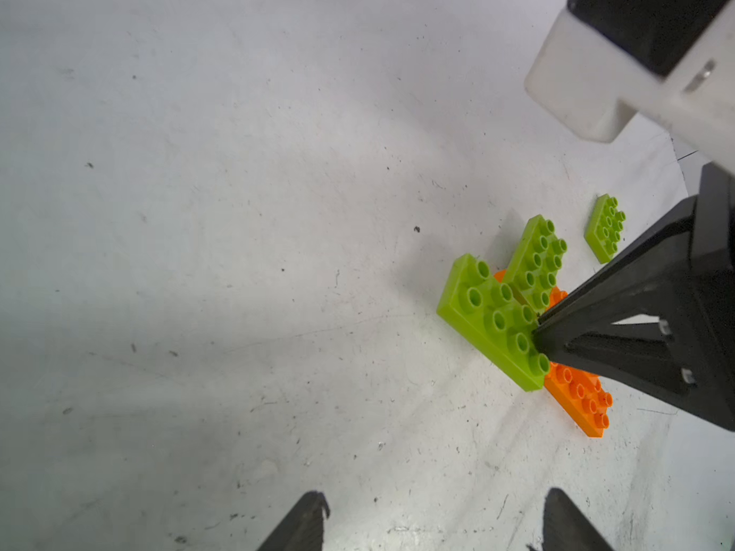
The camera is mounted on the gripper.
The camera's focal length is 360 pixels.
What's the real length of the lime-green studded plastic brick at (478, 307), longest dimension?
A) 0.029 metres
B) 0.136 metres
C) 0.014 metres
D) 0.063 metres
D

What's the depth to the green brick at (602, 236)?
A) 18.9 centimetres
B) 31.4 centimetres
B

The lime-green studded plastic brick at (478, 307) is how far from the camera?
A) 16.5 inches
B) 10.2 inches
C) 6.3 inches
C

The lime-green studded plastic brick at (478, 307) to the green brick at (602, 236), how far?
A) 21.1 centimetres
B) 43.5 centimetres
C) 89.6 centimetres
A

